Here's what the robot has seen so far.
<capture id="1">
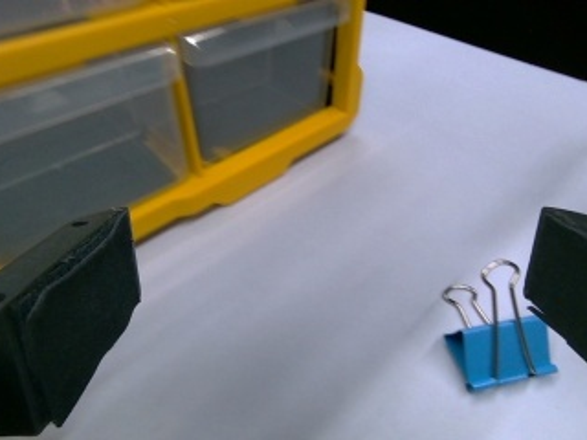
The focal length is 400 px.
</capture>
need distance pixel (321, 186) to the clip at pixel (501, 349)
roughly 0.148 m
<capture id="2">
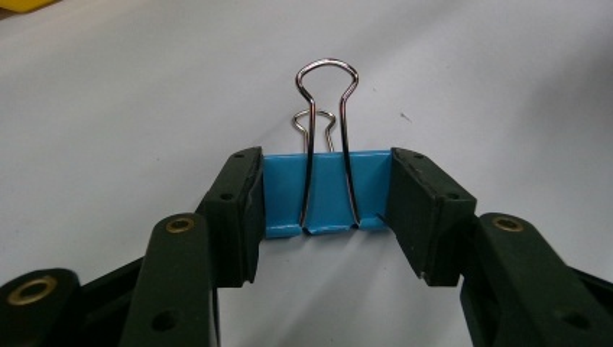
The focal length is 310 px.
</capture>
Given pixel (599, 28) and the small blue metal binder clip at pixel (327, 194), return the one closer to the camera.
the small blue metal binder clip at pixel (327, 194)
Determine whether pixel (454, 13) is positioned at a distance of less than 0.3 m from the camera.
yes
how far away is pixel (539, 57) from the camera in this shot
roughly 0.165 m
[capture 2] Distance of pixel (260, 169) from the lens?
roughly 0.089 m
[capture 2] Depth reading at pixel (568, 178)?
roughly 0.130 m
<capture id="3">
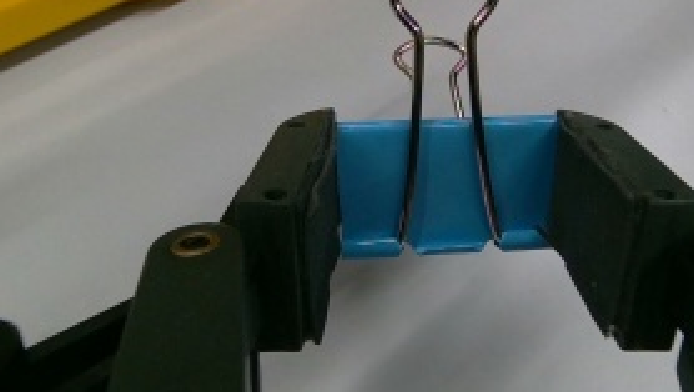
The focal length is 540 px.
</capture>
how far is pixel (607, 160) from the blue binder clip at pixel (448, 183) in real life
roughly 0.028 m
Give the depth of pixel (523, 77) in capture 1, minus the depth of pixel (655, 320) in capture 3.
0.325 m
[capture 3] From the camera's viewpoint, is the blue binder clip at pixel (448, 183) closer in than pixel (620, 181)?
no
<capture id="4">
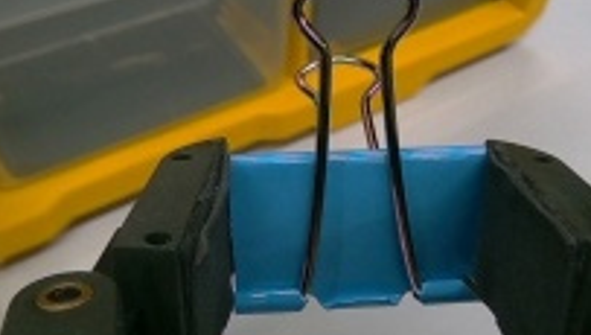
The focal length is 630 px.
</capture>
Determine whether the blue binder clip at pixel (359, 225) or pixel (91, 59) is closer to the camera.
the blue binder clip at pixel (359, 225)
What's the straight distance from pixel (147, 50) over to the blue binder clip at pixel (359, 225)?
roughly 0.134 m
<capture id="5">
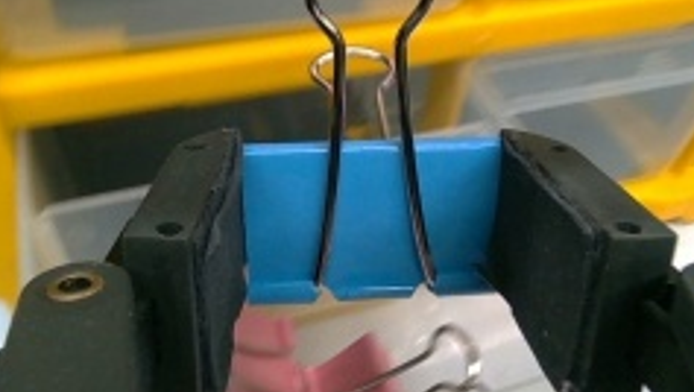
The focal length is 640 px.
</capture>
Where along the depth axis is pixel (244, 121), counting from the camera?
roughly 0.175 m
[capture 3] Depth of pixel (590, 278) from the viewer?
roughly 0.078 m
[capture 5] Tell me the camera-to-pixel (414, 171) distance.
roughly 0.094 m
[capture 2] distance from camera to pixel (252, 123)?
roughly 0.131 m
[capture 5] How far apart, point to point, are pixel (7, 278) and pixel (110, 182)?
roughly 0.036 m
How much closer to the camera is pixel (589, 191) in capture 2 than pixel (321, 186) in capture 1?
0.147 m
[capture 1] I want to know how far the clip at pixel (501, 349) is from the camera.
roughly 0.173 m
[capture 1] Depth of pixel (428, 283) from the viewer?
roughly 0.216 m
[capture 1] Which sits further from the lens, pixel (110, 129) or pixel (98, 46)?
pixel (110, 129)
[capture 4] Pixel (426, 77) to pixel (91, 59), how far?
roughly 0.149 m
